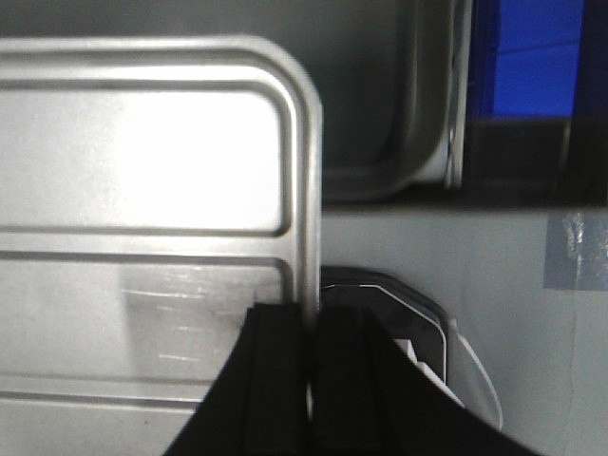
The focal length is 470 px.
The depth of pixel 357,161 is 24 cm.
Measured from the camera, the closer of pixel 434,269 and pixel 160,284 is pixel 160,284.
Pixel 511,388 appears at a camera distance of 94 cm.
